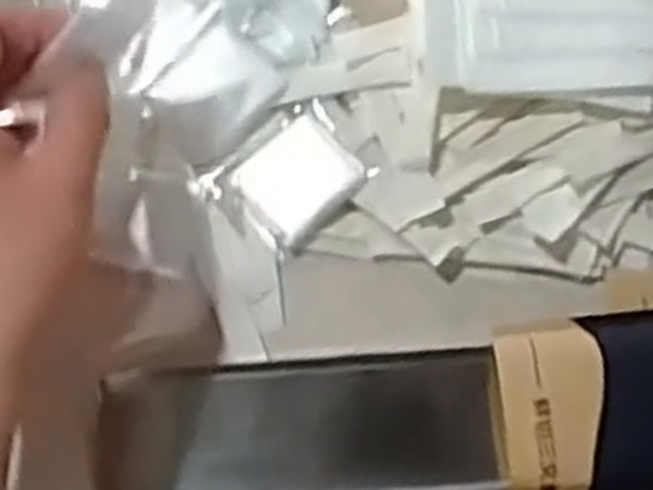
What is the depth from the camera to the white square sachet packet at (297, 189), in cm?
44.1
